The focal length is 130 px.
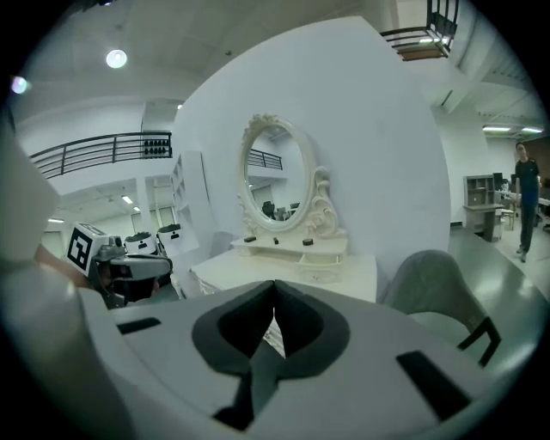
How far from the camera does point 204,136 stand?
1.241 meters

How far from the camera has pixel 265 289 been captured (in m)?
0.091

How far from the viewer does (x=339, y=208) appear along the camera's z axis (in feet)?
1.791

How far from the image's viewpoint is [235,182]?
998 mm

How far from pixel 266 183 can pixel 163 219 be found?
5778 millimetres

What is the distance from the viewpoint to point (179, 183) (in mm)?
1459

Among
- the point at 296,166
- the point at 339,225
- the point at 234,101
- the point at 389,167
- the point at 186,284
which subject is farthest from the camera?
the point at 186,284

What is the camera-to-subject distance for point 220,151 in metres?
1.065

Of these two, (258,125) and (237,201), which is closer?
(258,125)

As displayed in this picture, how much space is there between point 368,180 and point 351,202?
0.368ft

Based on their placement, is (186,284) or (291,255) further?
(186,284)

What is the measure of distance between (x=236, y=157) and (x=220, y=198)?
1.577 feet

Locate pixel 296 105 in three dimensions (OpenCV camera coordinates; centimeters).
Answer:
(11.2, -58.0, 53.4)

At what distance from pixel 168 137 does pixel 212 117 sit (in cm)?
304.4

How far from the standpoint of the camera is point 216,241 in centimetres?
133.4

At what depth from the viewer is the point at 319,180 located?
55.4 centimetres

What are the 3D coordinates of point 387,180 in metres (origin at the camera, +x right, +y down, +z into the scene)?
(0.440, -0.146, 0.399)
